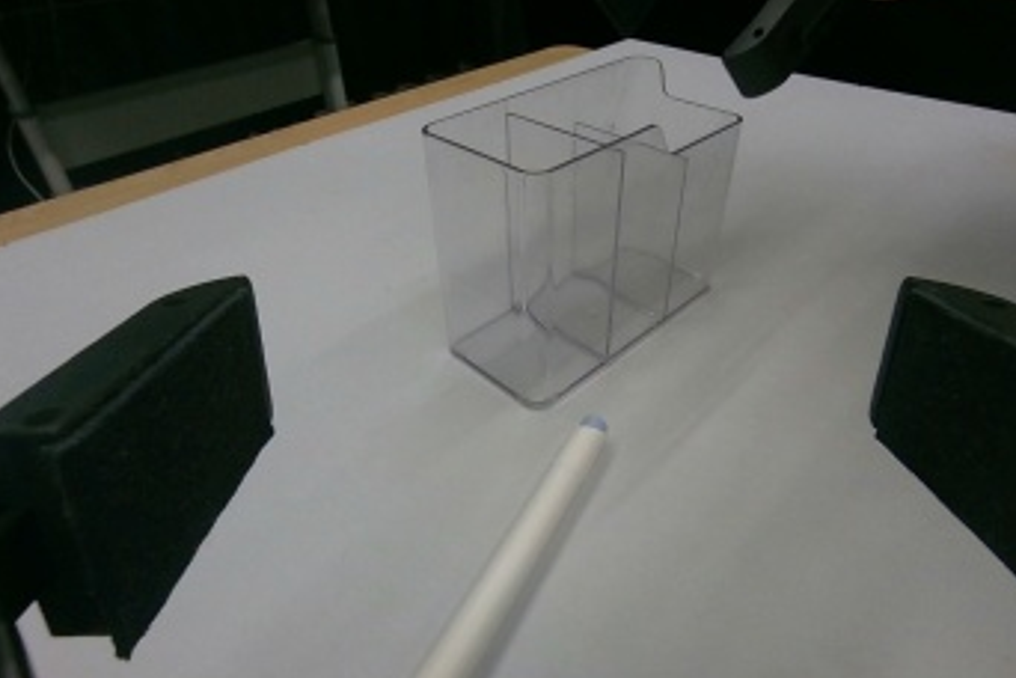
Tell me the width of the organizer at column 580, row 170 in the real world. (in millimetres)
Roughly 130 millimetres

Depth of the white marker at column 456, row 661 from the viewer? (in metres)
Roughly 0.173 metres

